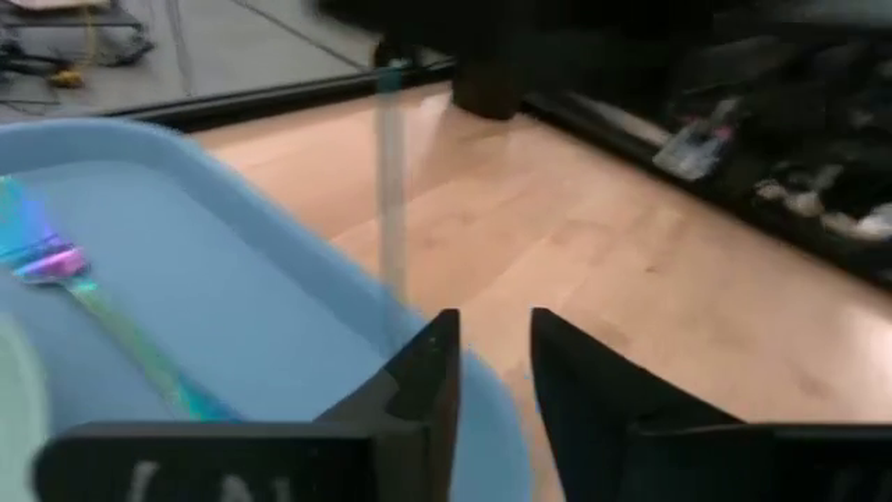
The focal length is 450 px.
Question: Hey, is the hand aimed at the thin light-blue handle at pixel (x=392, y=197) to within about 30 mm? Reply YES or NO.
Answer: NO

Question: Operator check: the fork at pixel (x=63, y=272) left or right of TCP?
Answer: left

Question: Tell me how much farther the gripper must advance to line up with the thin light-blue handle at pixel (x=392, y=197). Use millimetres. No need to be exact.
Answer: approx. 249 mm

Question: How much approach distance remains between the fingertips and the fork at pixel (x=63, y=272)? Use millimetres. No need to be exact.
Answer: approx. 109 mm

